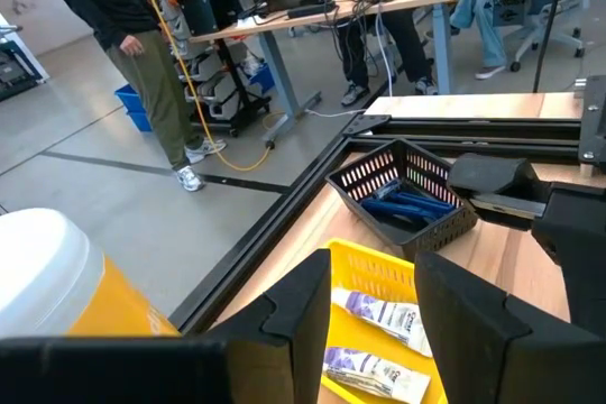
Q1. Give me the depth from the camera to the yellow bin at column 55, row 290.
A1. Around 5.7 inches.

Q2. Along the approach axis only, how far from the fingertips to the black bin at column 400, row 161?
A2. Around 14.1 inches.

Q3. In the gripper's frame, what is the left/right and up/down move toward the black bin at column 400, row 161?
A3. Right 2.5 inches / down 1.9 inches.

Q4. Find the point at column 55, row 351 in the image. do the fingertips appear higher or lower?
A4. Higher.

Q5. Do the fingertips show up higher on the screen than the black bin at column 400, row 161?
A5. No.

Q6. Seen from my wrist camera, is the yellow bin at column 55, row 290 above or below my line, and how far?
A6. Down 1.1 inches.

